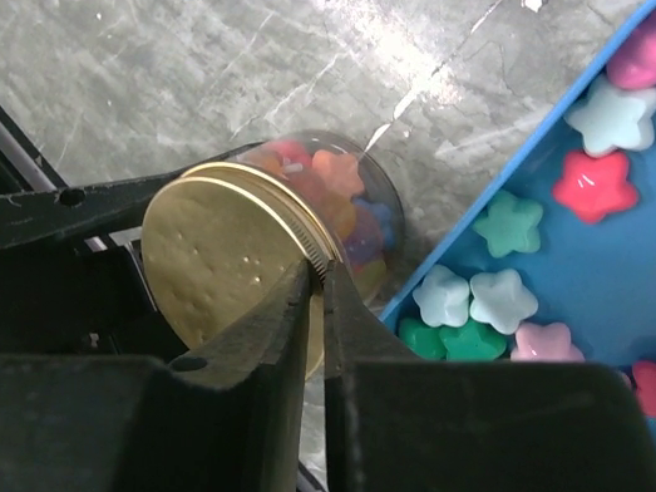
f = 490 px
Sideways distance, fingertips to the blue tray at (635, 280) in mm? No need to be exact.
right 104 millimeters
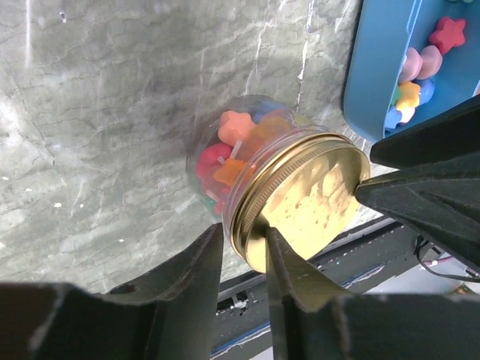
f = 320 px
Sideways distance, fingertips to the blue tray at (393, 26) in mm? No need to be exact.
right 80 millimeters
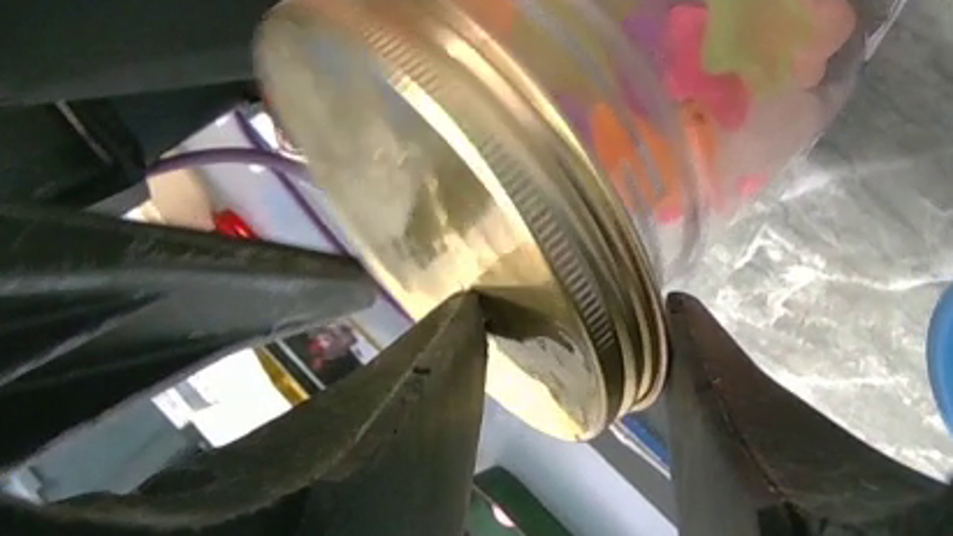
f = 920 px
Sideways distance, fingertips to the gold lid in mm? No need to be exact.
left 15 millimeters
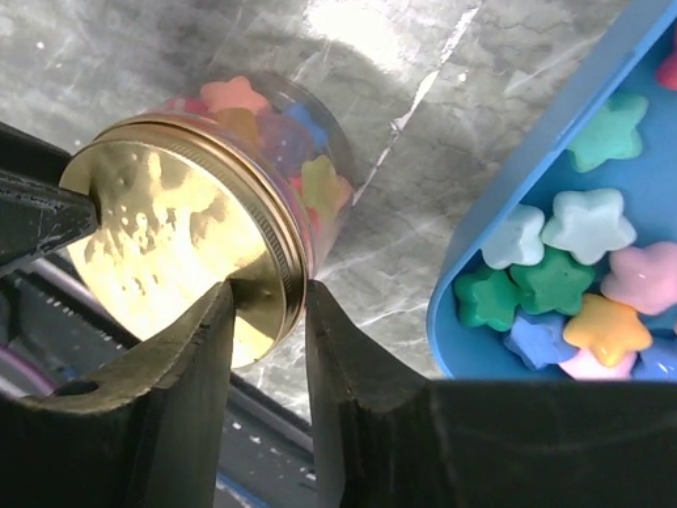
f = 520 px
Sideways distance, fingertips to the blue tray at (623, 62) in mm? No need to be exact.
right 74 millimeters
